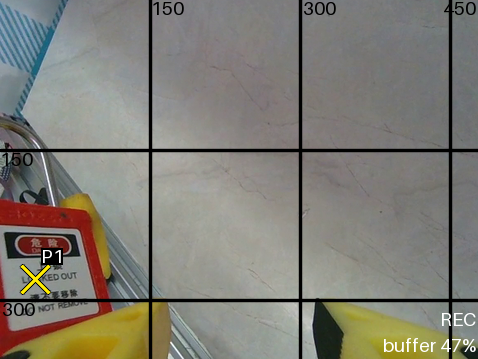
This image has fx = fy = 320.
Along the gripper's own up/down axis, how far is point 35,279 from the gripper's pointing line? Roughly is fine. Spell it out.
One centimetre up
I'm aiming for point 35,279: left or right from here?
Left
